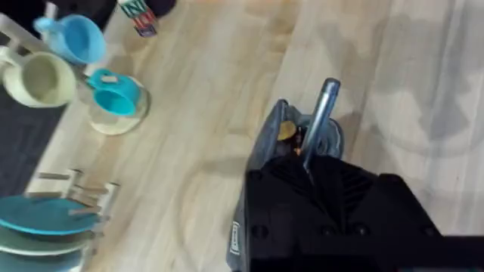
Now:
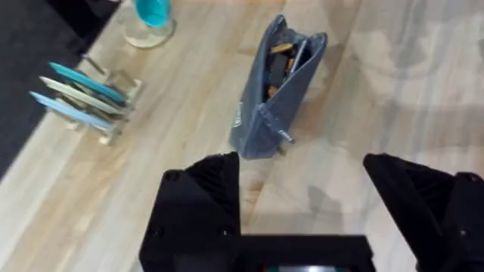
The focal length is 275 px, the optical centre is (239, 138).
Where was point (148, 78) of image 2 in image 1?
[122, 174]
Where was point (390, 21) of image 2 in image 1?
[418, 74]
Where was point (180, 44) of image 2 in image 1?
[157, 125]
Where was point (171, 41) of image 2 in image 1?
[146, 123]
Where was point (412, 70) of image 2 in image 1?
[450, 143]
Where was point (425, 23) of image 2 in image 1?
[463, 73]
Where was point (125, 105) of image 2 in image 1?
[96, 219]
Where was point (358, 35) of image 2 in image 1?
[378, 96]
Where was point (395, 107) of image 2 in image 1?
[432, 198]
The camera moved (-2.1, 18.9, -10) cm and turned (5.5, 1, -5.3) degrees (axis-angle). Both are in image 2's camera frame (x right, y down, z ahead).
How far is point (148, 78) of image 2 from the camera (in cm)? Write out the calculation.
Same point in image 1: (122, 174)
Lens distortion: small
With the camera's turn undone = (122, 174) rotated by (-5.5, -1, 5.3) degrees = (110, 190)
Disparity in y = 190 - 78 = 112 px
Pixels from centre = 190 - 138 = 52 px
Depth = (focal length * move down - pixels from centre * move ahead) / disparity = (275 * 18.9 - 52 * (-10)) / 112 = (5197.5 - (-520)) / 112 = 5717.5 / 112 = 51.0 cm
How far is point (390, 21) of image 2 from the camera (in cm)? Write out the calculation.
Same point in image 1: (418, 74)
Lens distortion: small
With the camera's turn undone = (418, 74) rotated by (-5.5, -1, 5.3) degrees = (413, 118)
Disparity in y = 118 - 21 = 97 px
Pixels from centre = 118 - 138 = -20 px
Depth = (focal length * move down - pixels from centre * move ahead) / disparity = (275 * 18.9 - (-20) * (-10)) / 97 = (5197.5 - 200) / 97 = 4997.5 / 97 = 51.5 cm
